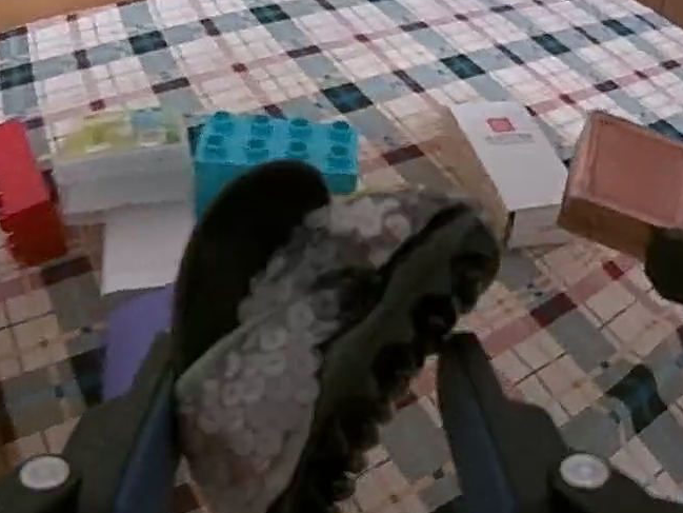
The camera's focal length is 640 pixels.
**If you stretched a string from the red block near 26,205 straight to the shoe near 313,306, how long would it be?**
0.168 metres

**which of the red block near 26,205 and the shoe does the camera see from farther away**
the red block

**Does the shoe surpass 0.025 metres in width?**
yes

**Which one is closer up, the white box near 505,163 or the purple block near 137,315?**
the purple block

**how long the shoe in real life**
0.060 metres

